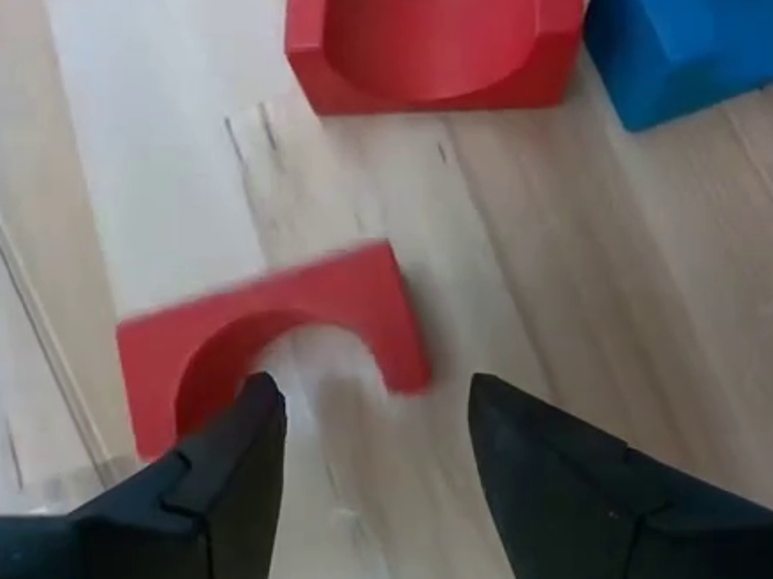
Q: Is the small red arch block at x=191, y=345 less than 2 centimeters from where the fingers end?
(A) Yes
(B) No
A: B
